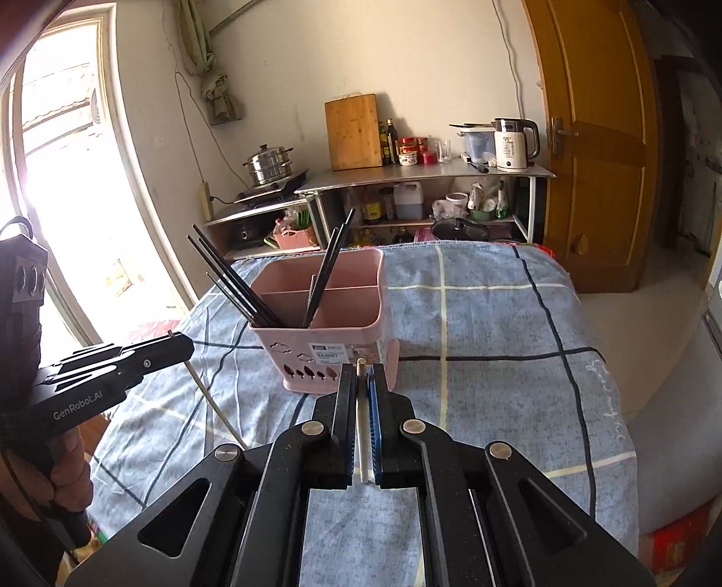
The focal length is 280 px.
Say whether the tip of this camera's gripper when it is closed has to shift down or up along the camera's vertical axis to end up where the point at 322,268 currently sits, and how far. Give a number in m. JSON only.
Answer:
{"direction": "up", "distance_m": 0.064}

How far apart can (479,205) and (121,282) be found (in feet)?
14.51

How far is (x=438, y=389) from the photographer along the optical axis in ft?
0.98

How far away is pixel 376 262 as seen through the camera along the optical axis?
0.31 metres

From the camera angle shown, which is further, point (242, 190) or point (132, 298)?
point (132, 298)

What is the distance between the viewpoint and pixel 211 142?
53.18 inches

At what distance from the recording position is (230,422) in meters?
0.31

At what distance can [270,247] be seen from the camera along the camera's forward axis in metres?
1.50

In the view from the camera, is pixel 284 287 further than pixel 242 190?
No

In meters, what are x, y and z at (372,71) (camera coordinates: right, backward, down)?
(0.071, -1.151, -1.299)

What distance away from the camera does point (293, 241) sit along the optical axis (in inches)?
55.49

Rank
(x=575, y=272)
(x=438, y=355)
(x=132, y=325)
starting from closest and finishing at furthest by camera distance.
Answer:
(x=438, y=355)
(x=575, y=272)
(x=132, y=325)

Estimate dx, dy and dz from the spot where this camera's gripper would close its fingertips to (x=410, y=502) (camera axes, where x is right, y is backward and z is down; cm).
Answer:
(4.6, -7.5, 14.6)

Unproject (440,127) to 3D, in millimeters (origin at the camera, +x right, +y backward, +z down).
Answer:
(452, -1275, -981)

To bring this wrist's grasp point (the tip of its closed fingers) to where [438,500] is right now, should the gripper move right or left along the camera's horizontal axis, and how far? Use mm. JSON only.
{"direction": "right", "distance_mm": 17}

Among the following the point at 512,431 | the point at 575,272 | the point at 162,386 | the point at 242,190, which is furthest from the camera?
the point at 242,190

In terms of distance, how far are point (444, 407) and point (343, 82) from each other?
1687mm

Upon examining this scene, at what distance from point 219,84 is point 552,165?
6.413 feet

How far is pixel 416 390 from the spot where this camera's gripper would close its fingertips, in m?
0.20

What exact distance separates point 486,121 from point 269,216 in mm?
1366

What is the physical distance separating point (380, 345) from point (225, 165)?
179.1cm

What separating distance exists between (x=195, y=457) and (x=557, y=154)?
156.4 cm

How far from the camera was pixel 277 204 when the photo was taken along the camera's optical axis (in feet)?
4.14

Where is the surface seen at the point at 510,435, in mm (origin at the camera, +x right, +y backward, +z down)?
(153, -229, 134)

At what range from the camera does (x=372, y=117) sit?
1279mm

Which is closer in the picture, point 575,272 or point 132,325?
point 575,272

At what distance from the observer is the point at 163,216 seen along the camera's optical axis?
3.771 feet
